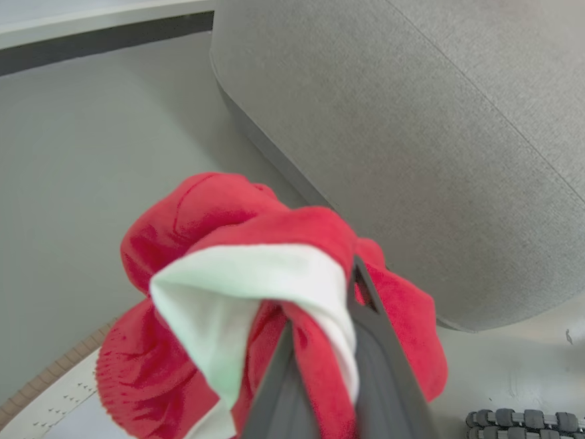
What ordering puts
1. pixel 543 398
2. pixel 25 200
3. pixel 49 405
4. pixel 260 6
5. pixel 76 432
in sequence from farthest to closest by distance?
pixel 543 398, pixel 25 200, pixel 260 6, pixel 76 432, pixel 49 405

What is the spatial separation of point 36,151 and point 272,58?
0.347 metres

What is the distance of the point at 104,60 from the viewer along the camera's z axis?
58.2 centimetres

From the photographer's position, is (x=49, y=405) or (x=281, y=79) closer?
(x=49, y=405)

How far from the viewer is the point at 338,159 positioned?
0.384 m

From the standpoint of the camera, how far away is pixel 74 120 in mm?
511

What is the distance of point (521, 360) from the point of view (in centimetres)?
54.3

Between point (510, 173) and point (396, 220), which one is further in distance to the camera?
point (396, 220)

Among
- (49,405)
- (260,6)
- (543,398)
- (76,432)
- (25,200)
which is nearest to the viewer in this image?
(49,405)

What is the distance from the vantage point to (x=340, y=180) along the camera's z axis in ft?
1.308

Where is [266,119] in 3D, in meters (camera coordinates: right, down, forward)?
(-0.033, -0.132, 0.443)

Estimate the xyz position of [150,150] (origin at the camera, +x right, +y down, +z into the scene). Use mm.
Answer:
(-216, -105, 527)

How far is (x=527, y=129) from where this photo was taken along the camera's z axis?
270 millimetres

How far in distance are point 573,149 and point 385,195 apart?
181 mm

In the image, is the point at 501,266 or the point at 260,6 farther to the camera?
the point at 260,6

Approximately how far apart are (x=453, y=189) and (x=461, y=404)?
0.387 metres

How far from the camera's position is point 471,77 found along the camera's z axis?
282 millimetres

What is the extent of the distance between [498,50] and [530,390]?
0.576 m

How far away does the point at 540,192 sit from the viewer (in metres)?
0.269

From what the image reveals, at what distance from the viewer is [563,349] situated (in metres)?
0.584

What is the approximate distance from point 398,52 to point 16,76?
0.552 meters

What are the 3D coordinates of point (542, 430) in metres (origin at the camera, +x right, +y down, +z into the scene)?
(0.280, 0.238, 0.312)

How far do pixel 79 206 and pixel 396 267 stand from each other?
0.423 meters
